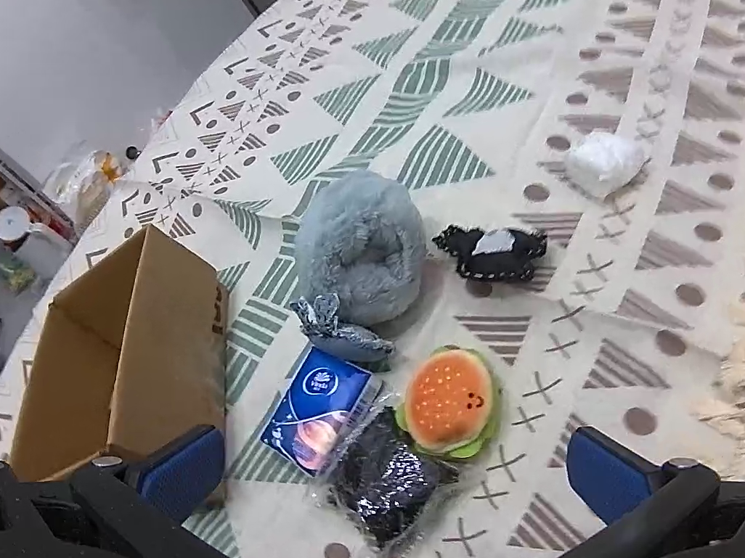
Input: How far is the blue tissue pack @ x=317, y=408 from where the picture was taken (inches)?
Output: Approx. 12.3in
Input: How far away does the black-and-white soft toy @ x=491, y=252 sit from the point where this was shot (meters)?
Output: Approx. 0.307m
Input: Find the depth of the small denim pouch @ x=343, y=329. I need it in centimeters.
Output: Approx. 30.2cm
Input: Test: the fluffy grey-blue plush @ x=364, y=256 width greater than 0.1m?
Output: No
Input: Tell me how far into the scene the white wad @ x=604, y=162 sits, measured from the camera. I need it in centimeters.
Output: Approx. 31.2cm
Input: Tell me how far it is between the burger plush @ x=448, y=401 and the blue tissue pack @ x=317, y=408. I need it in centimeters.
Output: Approx. 8.2cm
